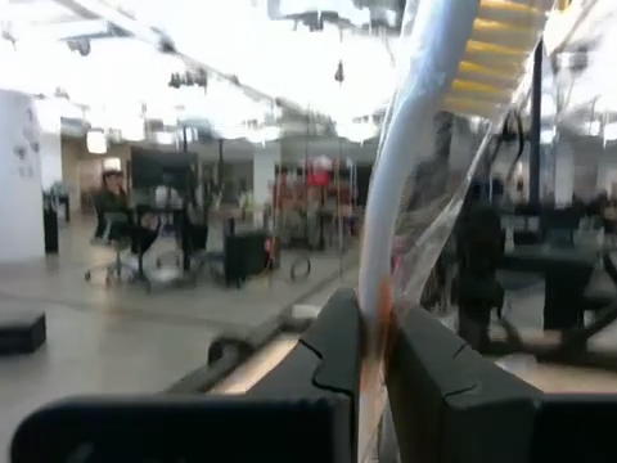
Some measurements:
Which is nearest the camera out of pixel (158, 436) and pixel (478, 274)?
=> pixel (158, 436)
Range to pixel (455, 377)? Roughly is fine.
=> 61 mm
Which is farther from the spot the photo was taken from, pixel (283, 403) or pixel (402, 367)?
=> pixel (402, 367)
Out of pixel (491, 272) and pixel (287, 441), which one is the farther away?
=> pixel (491, 272)
